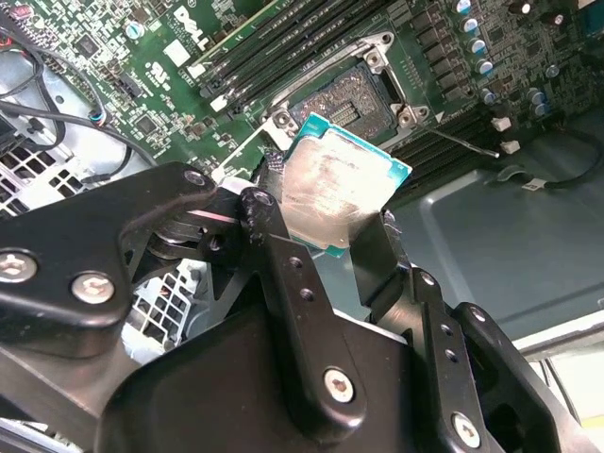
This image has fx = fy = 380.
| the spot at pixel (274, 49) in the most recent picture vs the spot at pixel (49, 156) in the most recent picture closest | The spot at pixel (274, 49) in the most recent picture. |
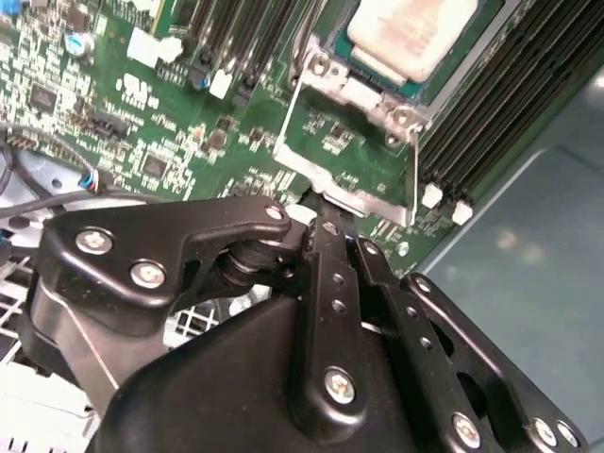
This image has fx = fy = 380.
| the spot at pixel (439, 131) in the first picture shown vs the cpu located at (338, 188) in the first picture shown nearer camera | The cpu located at (338, 188) in the first picture shown. |
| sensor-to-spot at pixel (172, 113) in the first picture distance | 26.3 cm. |
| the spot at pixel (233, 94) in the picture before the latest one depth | 24.7 cm. |
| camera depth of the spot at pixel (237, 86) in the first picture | 24.6 cm. |
